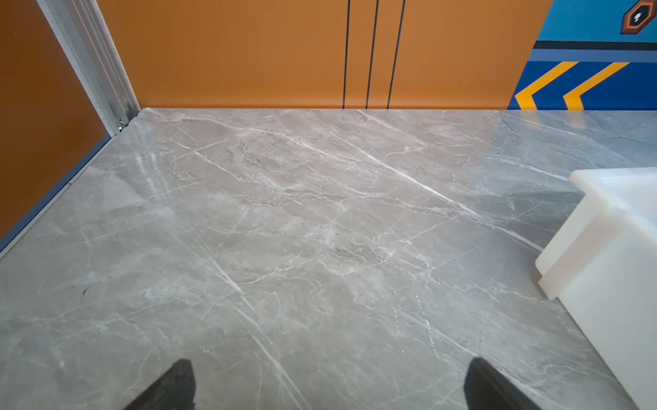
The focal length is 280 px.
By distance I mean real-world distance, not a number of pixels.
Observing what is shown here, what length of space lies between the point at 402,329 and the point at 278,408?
86 mm

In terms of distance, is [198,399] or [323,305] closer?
[198,399]

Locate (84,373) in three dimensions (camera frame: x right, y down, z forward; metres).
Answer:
(-0.139, 0.091, 0.160)

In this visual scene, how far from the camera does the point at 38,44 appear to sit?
1.062ft

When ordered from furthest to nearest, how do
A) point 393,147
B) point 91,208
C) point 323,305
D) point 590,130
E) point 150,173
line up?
point 590,130, point 393,147, point 150,173, point 91,208, point 323,305

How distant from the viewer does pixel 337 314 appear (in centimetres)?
18.8

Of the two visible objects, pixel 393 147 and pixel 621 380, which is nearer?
pixel 621 380

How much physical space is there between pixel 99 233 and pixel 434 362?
0.901ft

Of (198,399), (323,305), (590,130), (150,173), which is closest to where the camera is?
(198,399)

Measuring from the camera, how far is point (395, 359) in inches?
6.56

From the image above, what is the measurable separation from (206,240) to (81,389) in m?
0.110

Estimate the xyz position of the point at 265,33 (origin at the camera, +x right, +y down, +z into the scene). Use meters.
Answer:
(-0.087, -0.223, 0.402)

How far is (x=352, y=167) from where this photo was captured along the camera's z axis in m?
0.315

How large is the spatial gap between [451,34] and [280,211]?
1.159ft

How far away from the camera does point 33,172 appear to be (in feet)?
0.967

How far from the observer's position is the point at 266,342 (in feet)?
0.571

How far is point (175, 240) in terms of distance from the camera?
23.4 cm

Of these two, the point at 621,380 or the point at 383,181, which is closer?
the point at 621,380

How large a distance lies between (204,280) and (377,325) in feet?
0.419

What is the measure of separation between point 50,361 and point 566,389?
30.1 cm

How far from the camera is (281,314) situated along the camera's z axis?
0.616 feet

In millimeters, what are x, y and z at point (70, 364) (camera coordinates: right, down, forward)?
(-150, 87, 164)

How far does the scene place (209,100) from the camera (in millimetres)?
454
